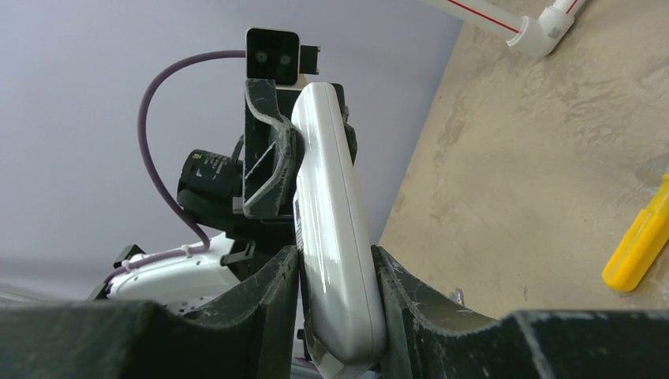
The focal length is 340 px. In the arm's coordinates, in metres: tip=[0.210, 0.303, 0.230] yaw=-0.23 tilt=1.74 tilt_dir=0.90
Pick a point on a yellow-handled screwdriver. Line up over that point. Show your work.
Yellow-handled screwdriver: pixel (647, 236)
Spot straight below the gripper: right of the picture
Gap right in the picture: about 0.050 m (as if seen from straight overhead; perspective puts the point's pixel left of the landing spot)
Gap up in the picture: about 0.061 m
Picture right, in the arm's axes = (cos(yaw), sin(yaw)) = (cos(-0.23), sin(-0.23)) = (0.974, -0.228)
Picture up, in the arm's axes = (-sin(yaw), cos(yaw)) = (0.228, 0.974)
Move = gap right * picture right + gap up * picture up = 0.050 * (0.974, -0.228) + 0.061 * (0.228, 0.974) = (0.063, 0.048) m
Goal = tip + move = (0.210, 0.303) + (0.063, 0.048) = (0.273, 0.351) m
Length of the move = sqrt(0.063^2 + 0.048^2) = 0.079 m
Lined up already (within 0.02 m)? 0.079 >= 0.02, so no
